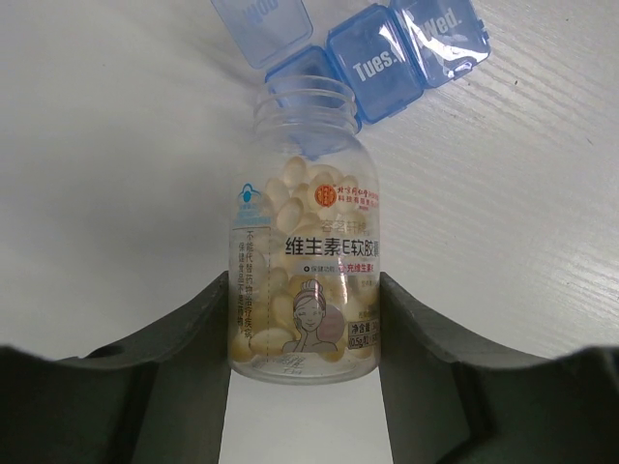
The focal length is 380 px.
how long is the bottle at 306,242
Approx. 93 mm
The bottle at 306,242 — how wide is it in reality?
Approx. 47 mm
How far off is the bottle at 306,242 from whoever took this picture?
Approx. 107 mm
